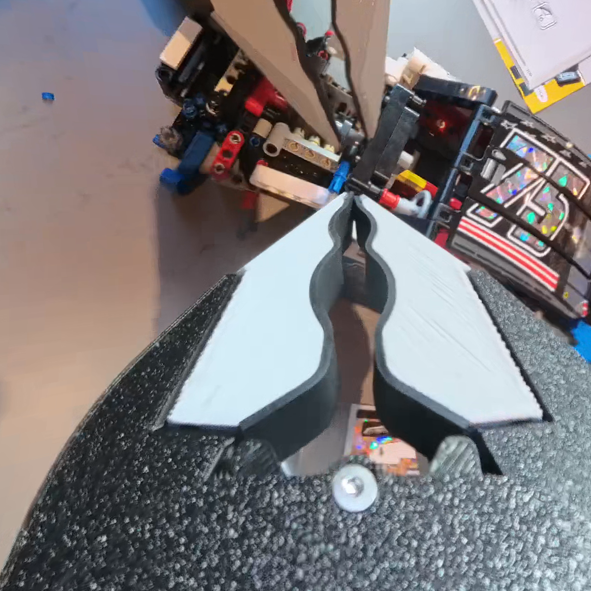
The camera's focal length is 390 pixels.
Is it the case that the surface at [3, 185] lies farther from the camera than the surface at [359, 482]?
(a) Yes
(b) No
(a) Yes
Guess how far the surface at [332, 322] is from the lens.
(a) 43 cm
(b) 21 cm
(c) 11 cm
(b) 21 cm
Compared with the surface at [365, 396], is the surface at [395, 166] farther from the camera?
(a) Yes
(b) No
(b) No
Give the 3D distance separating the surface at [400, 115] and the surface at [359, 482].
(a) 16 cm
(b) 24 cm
(a) 16 cm
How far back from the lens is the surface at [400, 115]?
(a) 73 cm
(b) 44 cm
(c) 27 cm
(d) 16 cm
(d) 16 cm
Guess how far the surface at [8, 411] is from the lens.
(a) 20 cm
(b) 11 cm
(a) 20 cm
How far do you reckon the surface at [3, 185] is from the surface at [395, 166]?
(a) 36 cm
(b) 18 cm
(b) 18 cm
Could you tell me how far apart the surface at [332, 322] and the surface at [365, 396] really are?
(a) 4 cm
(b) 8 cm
(a) 4 cm
